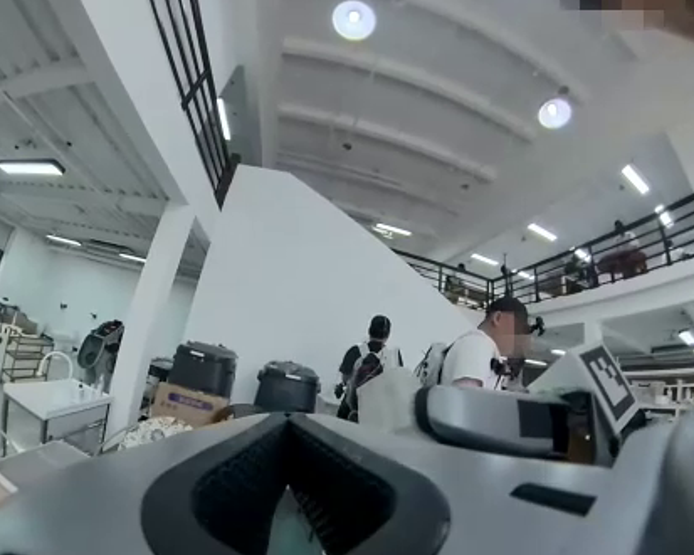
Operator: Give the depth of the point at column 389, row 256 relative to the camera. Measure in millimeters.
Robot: 3511 millimeters
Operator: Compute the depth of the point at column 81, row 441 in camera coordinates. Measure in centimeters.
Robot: 87.4 centimeters
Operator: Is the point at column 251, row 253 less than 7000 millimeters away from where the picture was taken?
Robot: Yes
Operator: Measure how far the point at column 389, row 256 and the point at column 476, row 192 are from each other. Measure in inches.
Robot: 178.2 inches
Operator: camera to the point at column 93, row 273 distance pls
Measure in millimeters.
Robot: 3747 millimeters
